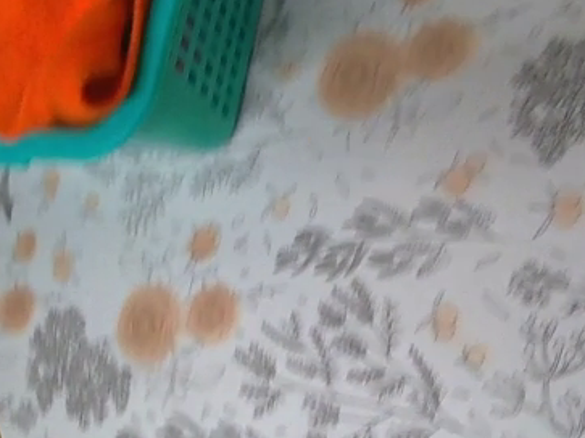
Comparing the spot at pixel 200,332 and the spot at pixel 487,136, the smaller distance from the camera belongs to the spot at pixel 487,136.
Comparing the spot at pixel 234,237 with the spot at pixel 466,115, the object at greater depth is the spot at pixel 234,237.
Seen from the camera, the spot at pixel 321,118 lies at a depth of 32.0 cm.
The distance of the spot at pixel 466,115 from the spot at pixel 319,361 is about 13.1 cm.
Seen from the camera, the spot at pixel 319,361 lies at a depth of 29.1 cm.
From the lens, the spot at pixel 215,316 is about 32.3 cm away.
Taking depth into account, the spot at pixel 200,332 and the spot at pixel 234,237 are 5.1 cm apart.
